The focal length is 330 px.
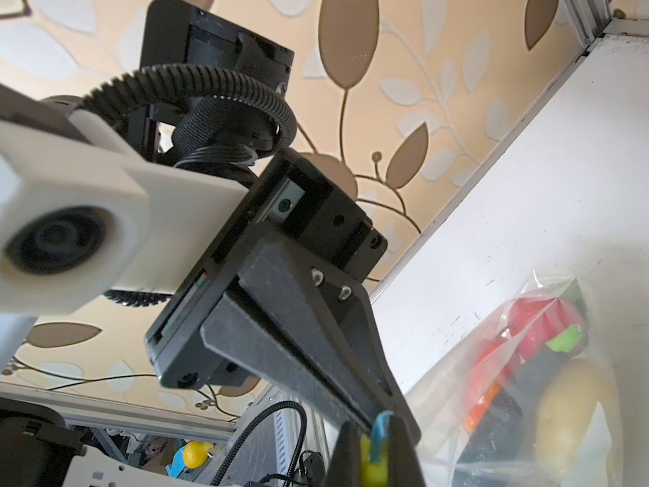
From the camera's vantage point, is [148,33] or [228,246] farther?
[148,33]

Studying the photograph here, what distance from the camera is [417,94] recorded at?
1.627 feet

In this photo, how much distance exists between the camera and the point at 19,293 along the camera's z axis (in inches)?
3.41

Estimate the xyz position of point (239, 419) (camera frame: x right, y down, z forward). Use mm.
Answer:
(-191, 387, 809)

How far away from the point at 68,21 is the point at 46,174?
44.2 cm

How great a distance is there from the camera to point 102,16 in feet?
1.320

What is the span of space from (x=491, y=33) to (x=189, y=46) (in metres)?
0.475

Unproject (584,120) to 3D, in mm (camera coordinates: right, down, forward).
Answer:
(346, -153, 398)

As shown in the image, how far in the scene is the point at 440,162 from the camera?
56.2 cm

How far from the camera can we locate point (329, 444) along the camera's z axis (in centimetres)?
53.3

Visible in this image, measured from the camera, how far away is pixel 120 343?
2.099 feet

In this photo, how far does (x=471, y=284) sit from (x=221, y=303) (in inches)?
15.66

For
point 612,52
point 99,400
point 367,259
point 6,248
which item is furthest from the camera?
point 99,400

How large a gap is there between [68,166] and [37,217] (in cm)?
1.1

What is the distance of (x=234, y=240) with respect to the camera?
0.144 meters

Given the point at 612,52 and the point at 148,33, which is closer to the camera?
the point at 148,33

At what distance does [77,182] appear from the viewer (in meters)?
0.079

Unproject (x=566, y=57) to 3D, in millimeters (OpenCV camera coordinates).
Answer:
(401, -289, 502)

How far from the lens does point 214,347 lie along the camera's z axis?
12.8 cm

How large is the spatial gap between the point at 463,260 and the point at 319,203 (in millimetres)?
381

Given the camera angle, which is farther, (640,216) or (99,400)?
(99,400)

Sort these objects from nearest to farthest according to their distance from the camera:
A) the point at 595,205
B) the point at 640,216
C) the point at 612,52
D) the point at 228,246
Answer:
the point at 228,246 → the point at 640,216 → the point at 595,205 → the point at 612,52

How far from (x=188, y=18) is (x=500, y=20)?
1.577 ft
